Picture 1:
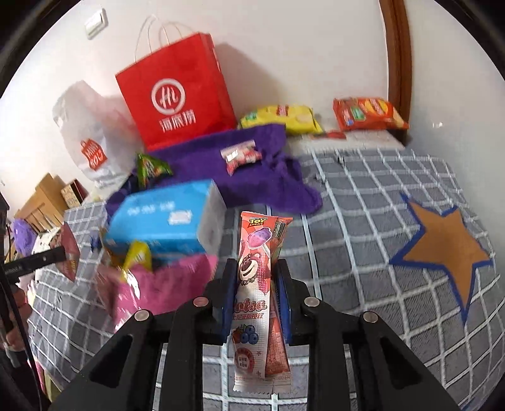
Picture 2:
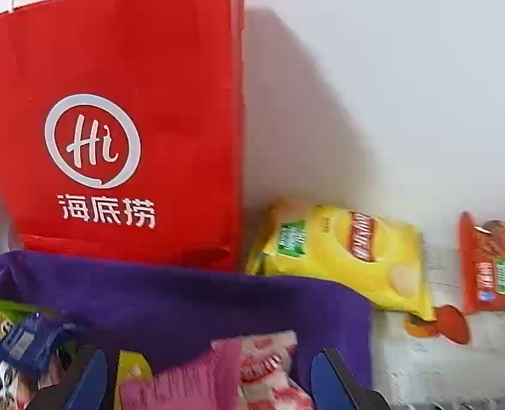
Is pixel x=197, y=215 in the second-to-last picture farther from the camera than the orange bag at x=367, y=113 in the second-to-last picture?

No.

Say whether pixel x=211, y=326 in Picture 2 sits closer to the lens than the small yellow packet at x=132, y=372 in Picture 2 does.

No.

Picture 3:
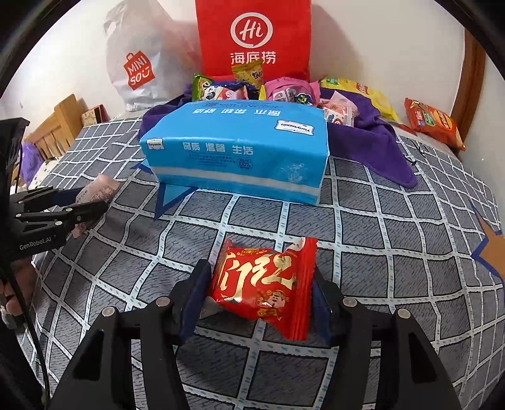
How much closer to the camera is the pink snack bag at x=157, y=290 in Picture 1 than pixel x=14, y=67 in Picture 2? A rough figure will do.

4 inches.

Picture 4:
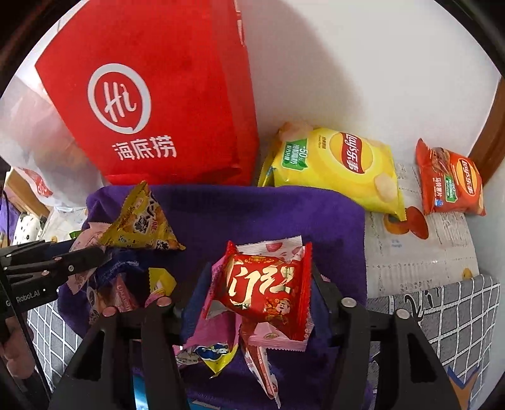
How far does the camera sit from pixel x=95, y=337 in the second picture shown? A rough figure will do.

About 11 inches.

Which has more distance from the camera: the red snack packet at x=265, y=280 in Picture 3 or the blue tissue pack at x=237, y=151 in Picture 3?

The blue tissue pack.

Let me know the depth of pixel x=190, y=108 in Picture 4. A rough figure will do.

About 5 inches.

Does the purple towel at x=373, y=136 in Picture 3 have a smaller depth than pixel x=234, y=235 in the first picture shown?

Yes.

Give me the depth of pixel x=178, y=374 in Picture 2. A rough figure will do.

About 8 inches.

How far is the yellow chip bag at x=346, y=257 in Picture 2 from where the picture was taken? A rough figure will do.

About 14 inches.

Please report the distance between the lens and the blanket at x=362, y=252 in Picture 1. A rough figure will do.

About 7 inches.

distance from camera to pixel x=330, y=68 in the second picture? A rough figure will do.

About 13 inches.

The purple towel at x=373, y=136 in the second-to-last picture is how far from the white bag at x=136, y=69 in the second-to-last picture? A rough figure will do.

About 20 inches.

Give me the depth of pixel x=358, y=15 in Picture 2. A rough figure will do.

About 12 inches.

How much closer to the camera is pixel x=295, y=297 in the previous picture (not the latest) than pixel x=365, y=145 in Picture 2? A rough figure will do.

11 inches.

